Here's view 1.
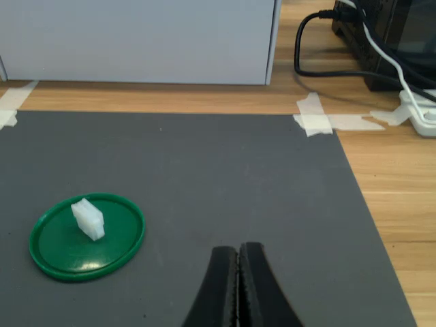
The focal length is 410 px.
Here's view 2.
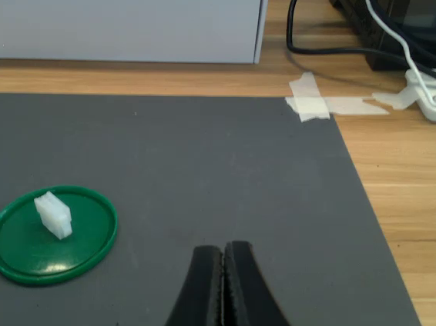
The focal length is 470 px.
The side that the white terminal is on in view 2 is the left.
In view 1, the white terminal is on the left.
